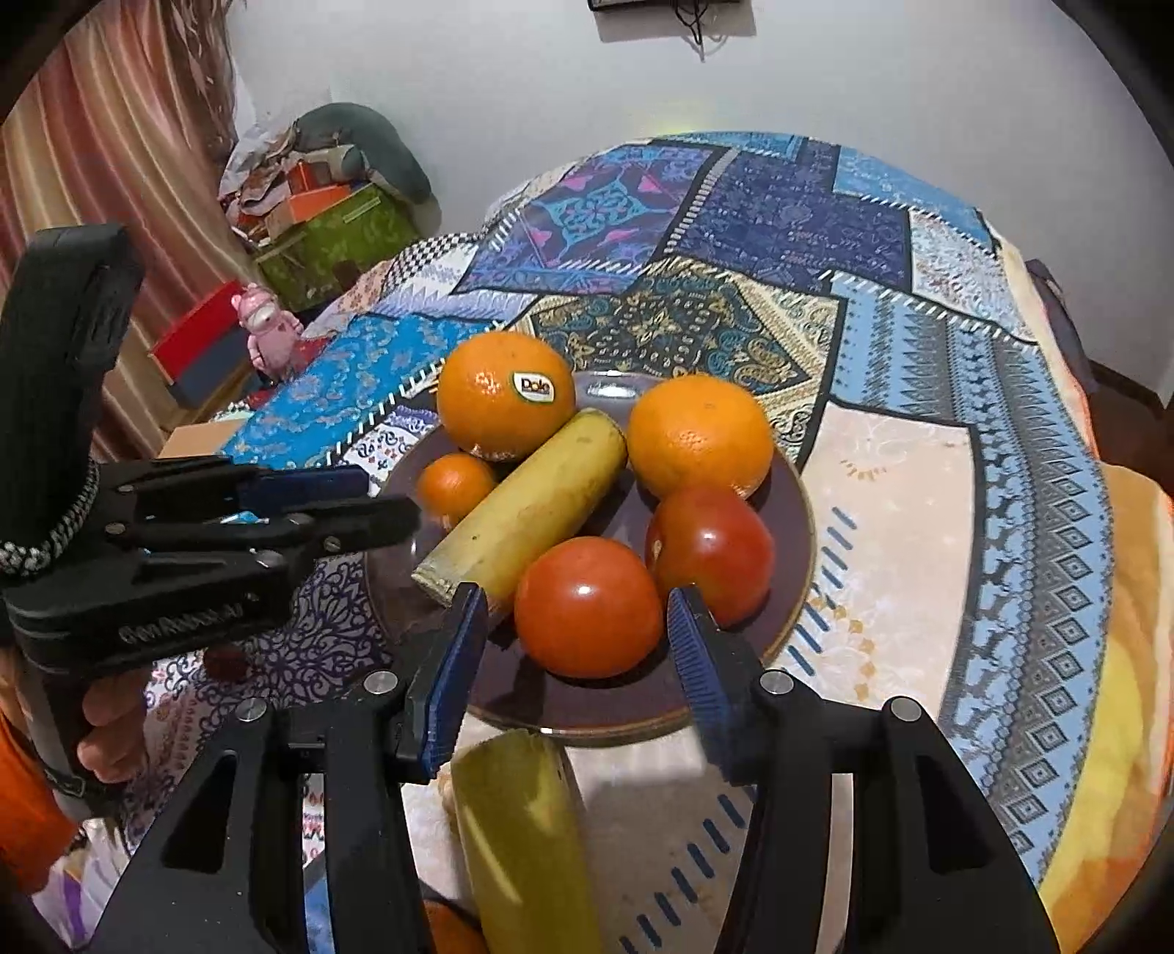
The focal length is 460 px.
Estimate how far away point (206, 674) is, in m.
0.160
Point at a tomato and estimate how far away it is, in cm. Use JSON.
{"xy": [706, 538], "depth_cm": 13.7}
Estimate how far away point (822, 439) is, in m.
0.212
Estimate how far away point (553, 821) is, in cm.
10.3
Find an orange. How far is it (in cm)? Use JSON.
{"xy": [507, 389], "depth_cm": 19.2}
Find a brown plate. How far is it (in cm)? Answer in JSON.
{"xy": [642, 704], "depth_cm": 13.3}
